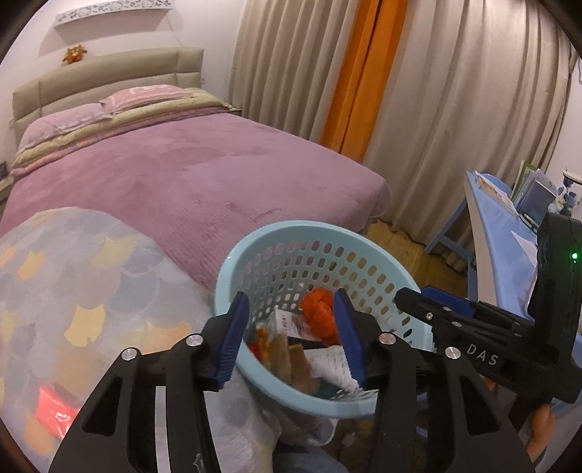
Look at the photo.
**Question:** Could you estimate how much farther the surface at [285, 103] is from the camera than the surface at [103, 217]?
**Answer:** Around 1.56 m

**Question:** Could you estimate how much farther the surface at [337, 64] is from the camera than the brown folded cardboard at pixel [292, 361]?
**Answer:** Around 1.07 m

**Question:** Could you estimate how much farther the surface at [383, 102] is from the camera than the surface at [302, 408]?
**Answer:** Around 1.19 m

